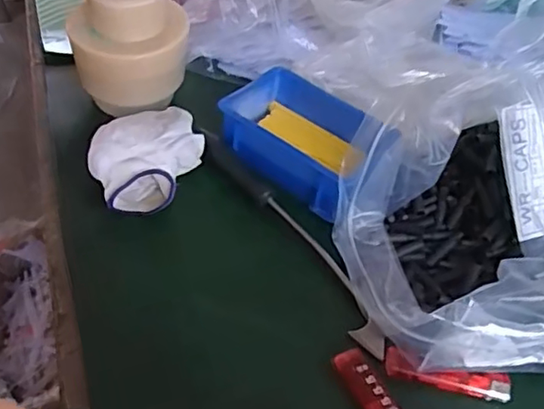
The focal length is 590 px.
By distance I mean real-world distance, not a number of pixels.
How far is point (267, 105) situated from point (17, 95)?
62.64 inches

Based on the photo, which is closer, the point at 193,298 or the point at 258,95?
the point at 193,298

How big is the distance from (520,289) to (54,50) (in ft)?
1.747

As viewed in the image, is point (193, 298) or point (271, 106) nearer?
point (193, 298)

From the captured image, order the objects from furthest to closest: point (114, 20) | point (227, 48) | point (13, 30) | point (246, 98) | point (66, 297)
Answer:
point (13, 30) > point (227, 48) > point (246, 98) > point (114, 20) > point (66, 297)

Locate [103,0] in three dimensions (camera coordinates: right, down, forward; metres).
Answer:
(-0.151, -0.182, 0.507)

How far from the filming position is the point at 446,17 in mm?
757

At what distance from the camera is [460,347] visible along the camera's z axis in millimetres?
413

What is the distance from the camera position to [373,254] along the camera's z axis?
1.602ft

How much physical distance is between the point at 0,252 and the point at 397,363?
0.936 meters

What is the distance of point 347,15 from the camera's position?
2.090 feet

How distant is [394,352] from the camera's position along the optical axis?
43.9 cm

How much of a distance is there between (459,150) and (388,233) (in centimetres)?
10.0

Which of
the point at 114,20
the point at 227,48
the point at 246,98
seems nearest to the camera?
the point at 114,20

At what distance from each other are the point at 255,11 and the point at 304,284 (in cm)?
30.4

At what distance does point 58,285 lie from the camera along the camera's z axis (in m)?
0.445

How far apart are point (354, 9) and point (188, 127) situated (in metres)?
0.230

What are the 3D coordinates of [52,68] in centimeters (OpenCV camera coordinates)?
(-24.6, -15.2, 63.1)

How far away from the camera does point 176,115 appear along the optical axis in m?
0.542

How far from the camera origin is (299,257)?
1.589 ft

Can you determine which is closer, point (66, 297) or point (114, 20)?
point (66, 297)

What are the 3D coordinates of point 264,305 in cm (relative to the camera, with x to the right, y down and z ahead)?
(-0.7, 8.0, 47.1)

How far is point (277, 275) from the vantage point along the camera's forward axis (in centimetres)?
47.8
